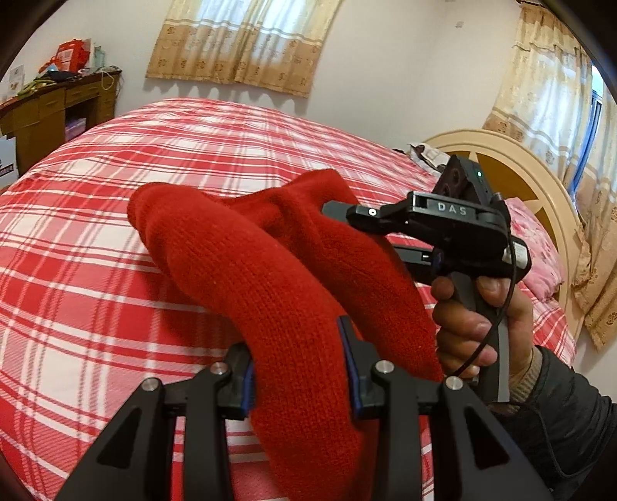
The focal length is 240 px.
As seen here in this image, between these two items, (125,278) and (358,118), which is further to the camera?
(358,118)

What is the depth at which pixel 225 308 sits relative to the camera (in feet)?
0.330

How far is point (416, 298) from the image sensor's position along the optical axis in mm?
146

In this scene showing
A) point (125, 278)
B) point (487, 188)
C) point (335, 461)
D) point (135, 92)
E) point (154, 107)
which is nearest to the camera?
point (335, 461)

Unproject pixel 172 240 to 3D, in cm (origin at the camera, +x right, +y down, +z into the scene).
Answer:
(-7.1, -1.2, 11.5)

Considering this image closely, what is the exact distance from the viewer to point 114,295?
158 mm

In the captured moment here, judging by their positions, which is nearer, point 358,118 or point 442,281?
point 442,281

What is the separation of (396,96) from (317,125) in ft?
4.574

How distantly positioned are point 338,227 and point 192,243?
0.094m

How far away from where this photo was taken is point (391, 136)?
2077 mm

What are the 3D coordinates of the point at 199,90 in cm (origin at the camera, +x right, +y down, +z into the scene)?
(-90.3, -152.0, 151.7)

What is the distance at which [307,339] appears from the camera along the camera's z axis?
8.6 centimetres

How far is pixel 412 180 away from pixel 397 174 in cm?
8.9

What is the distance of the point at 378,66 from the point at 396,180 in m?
1.814

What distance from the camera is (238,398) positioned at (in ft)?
0.220

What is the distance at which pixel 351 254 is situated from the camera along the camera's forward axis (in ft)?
0.496

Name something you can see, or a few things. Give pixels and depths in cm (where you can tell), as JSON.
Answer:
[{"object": "red knitted garment", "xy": [247, 262], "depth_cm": 10.2}, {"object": "brown cabinet", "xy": [50, 116]}, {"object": "red-and-white plaid bed", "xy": [96, 200]}, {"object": "cream wooden headboard", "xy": [513, 174]}]

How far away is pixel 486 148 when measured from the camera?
102.7 cm
